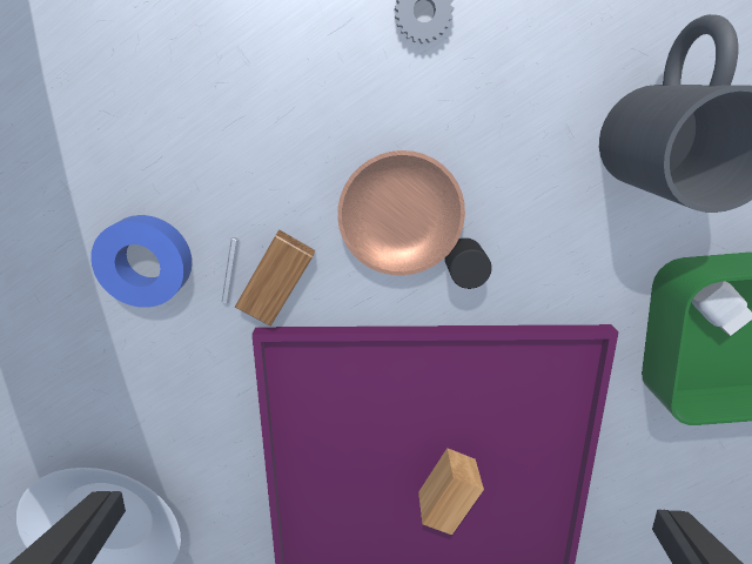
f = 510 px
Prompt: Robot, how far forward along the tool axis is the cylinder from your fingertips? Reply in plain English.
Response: 26.2 centimetres ahead.

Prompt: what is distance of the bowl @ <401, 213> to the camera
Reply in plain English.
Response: 36.8 centimetres from the camera.

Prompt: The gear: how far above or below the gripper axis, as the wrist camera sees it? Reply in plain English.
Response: Estimate: 11.2 centimetres up.

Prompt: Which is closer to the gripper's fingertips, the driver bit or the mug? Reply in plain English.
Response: Go with the driver bit.

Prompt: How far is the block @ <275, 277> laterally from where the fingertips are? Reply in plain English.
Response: Just about 8.4 centimetres left.

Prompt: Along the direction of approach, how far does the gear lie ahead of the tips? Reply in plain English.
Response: I'd say 27.9 centimetres.

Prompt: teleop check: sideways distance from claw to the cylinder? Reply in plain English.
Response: My estimate is 5.4 centimetres right.

